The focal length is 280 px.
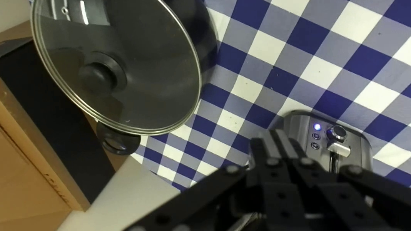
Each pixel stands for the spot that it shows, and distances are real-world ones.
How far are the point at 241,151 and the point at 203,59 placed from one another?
0.267 metres

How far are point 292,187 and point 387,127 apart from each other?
418 mm

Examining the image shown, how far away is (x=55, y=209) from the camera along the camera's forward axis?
1.038 meters

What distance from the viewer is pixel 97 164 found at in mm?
1091

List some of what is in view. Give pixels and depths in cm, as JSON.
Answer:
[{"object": "lit blue light", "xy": [317, 126], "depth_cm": 36.9}, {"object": "round knob", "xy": [339, 132], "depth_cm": 35.0}, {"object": "lever", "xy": [339, 149], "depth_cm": 33.3}]

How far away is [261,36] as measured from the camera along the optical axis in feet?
1.364

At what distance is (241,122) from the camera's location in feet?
1.747

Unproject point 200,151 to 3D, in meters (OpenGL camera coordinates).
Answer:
(-0.011, -0.079, -0.627)

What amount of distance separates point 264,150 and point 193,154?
503 mm

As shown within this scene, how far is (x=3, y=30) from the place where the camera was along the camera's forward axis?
126.5 centimetres

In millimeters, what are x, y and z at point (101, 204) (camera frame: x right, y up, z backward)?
(-378, -327, -1048)

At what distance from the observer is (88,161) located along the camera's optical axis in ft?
3.477

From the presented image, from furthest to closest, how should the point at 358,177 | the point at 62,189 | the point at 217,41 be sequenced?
the point at 62,189 → the point at 217,41 → the point at 358,177

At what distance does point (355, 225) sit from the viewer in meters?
0.083

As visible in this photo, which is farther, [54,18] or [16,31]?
[16,31]

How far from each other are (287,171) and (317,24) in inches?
12.54

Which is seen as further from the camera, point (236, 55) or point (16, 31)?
point (16, 31)

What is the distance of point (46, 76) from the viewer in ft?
3.199
